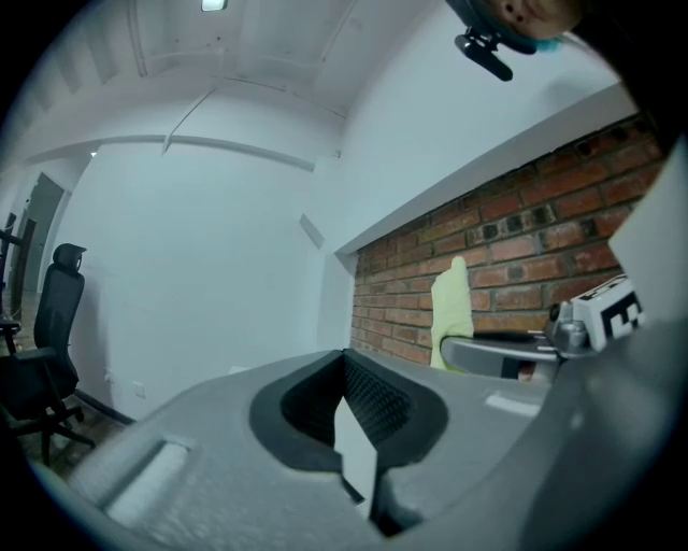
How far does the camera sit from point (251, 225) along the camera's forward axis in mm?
916

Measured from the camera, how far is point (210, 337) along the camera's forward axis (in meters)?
0.702

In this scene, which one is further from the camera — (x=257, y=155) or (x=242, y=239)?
(x=257, y=155)

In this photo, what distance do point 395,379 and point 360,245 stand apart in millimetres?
811

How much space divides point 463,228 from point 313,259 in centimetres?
82.7

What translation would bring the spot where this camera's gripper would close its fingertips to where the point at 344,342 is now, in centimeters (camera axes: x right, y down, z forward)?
(0.2, 35.6, 79.5)

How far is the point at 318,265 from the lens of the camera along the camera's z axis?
998 mm

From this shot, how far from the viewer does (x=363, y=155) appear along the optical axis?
0.827 metres

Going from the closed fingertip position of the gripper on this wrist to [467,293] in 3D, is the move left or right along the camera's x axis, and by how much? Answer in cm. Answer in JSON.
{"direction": "right", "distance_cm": 12.2}

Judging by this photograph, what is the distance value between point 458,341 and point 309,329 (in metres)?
0.879

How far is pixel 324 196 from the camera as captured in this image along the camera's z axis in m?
1.043

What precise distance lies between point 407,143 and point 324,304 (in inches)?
33.33

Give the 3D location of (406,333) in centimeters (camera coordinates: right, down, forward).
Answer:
(23.1, 21.8, 54.4)

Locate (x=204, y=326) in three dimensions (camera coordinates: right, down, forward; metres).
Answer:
(-0.750, 0.293, 0.703)

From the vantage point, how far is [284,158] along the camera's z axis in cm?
108.8

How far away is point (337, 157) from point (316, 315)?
4.416ft

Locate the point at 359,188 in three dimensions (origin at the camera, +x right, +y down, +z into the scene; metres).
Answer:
(0.087, -0.438, 0.789)

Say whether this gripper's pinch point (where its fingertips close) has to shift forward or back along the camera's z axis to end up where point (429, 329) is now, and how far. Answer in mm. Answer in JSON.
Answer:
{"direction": "forward", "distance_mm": 351}

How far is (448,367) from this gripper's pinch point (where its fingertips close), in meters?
0.107

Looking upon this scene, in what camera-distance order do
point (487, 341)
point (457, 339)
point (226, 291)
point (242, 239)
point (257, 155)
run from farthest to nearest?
point (257, 155) → point (242, 239) → point (226, 291) → point (457, 339) → point (487, 341)

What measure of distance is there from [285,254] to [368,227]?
1.844ft

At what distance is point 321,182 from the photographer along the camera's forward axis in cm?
106.2

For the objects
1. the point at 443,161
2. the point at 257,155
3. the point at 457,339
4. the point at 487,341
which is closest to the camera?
the point at 487,341

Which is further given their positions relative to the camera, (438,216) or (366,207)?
(366,207)

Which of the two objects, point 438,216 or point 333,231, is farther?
point 333,231

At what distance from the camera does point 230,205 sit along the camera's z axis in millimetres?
882

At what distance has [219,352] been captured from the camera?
70.4cm
